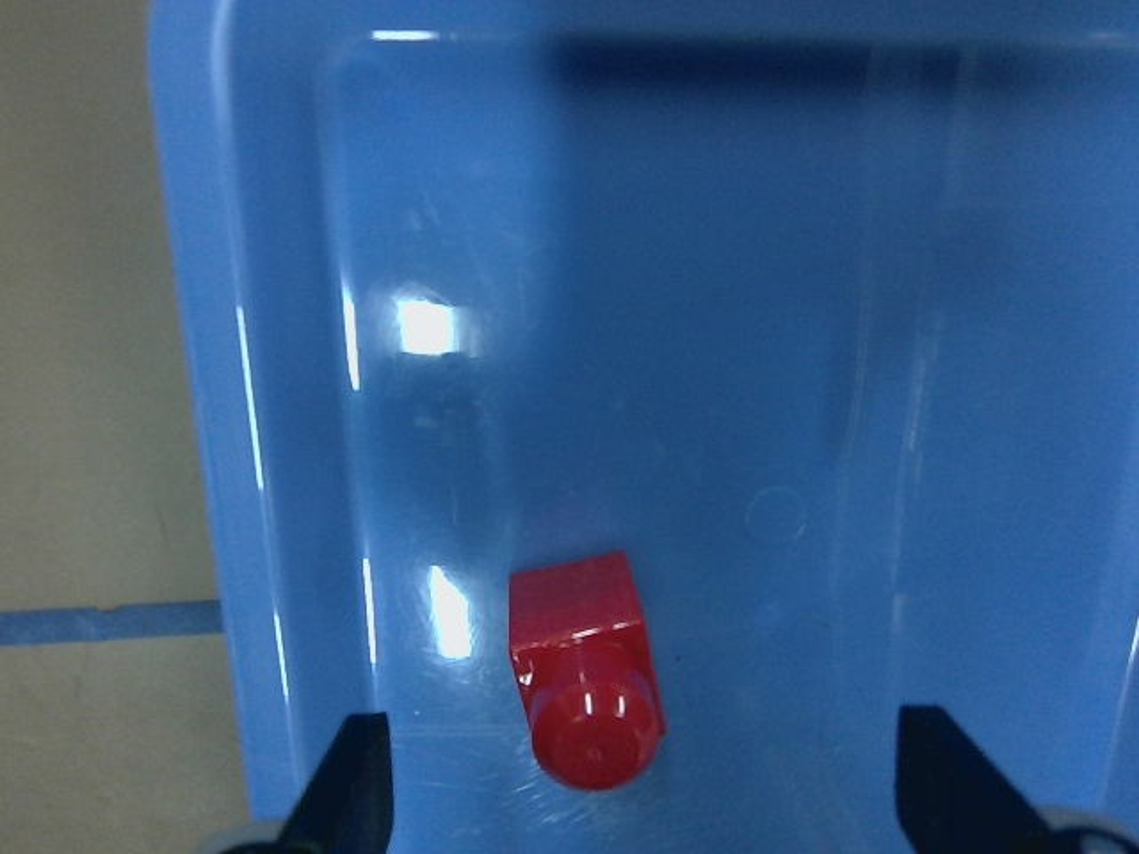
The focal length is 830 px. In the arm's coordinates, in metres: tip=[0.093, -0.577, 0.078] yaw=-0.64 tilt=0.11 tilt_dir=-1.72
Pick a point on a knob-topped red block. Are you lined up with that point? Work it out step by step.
Knob-topped red block: pixel (579, 636)
Going straight down, the gripper lands at: (631, 696)
Offset right in the picture: about -0.010 m
Offset up in the picture: about 0.008 m
Picture right, in the arm's axes = (cos(yaw), sin(yaw)) = (cos(-0.64), sin(-0.64)) = (0.802, -0.597)
Picture up, in the arm's axes = (-sin(yaw), cos(yaw)) = (0.597, 0.802)
Move = offset right * picture right + offset up * picture up = -0.010 * (0.802, -0.597) + 0.008 * (0.597, 0.802) = (-0.003, 0.012) m
Target = tip + move = (0.093, -0.577) + (-0.003, 0.012) = (0.090, -0.565) m
Distance to move = sqrt((-0.003)^2 + 0.012^2) = 0.012 m
Lined up (within 0.02 m)? 0.012 < 0.02, so yes
